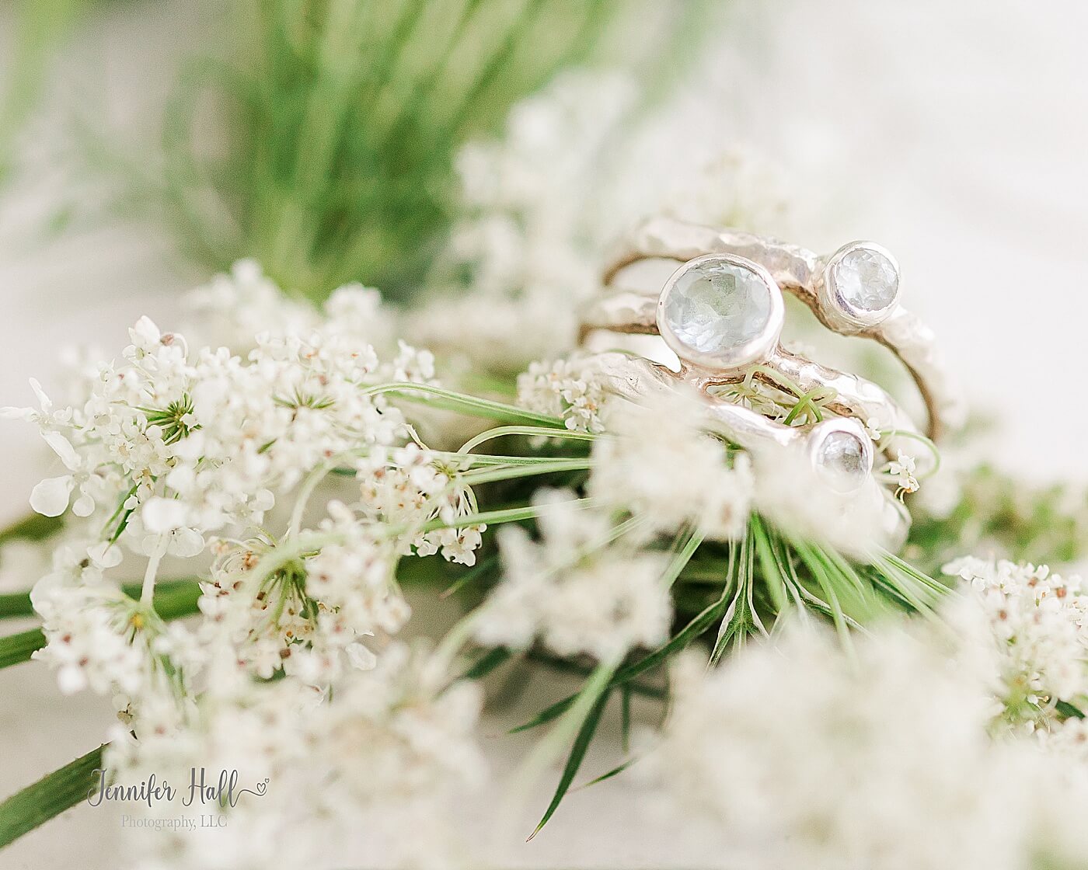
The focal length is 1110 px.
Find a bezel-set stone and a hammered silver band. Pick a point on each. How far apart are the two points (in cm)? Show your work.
Bezel-set stone: at (720, 312), depth: about 5.7 cm
Hammered silver band: at (767, 436), depth: about 5.6 cm
Difference across the image: about 0.7 cm
Depth difference = 5.7 - 5.6 = 0.1 cm
Distance = sqrt(difference across the image^2 + depth difference^2) = sqrt(0.7^2 + 0.1^2) = 0.7 cm
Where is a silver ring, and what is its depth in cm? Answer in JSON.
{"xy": [819, 293], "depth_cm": 6.2}
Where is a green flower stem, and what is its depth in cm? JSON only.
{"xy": [464, 405], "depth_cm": 6.1}
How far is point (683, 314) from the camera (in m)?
0.058
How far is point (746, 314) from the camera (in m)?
0.057
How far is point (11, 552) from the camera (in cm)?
7.6
